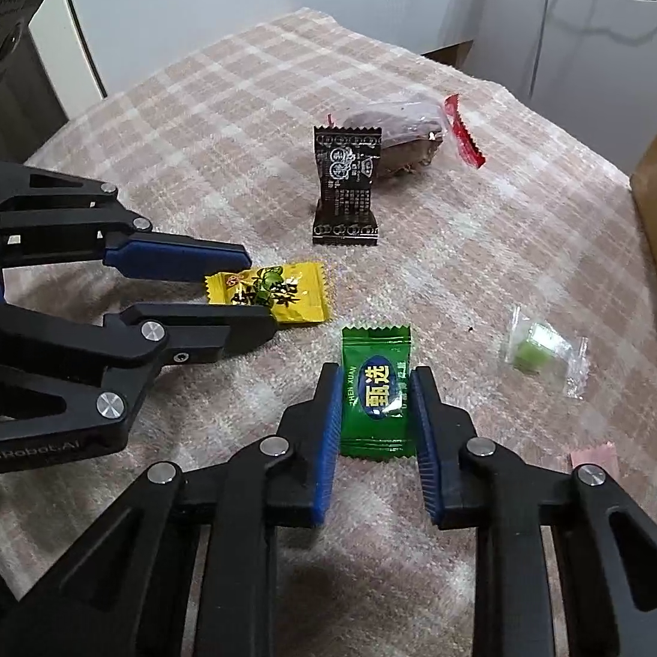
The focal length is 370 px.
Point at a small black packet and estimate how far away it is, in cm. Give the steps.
Position in the image: (347, 153)
Edges: (345, 244), (347, 128)
Span in the image = sqrt((347 - 345)^2 + (244 - 128)^2) = 116 px
Actual span ≈ 4.9 cm
Distance = focal length * actual span / span in the image = 370 * 4.9 / 116 = 15.6 cm
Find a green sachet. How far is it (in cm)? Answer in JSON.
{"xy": [374, 354], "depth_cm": 12.7}
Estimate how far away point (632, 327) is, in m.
0.140
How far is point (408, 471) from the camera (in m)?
0.112
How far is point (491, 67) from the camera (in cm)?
59.6
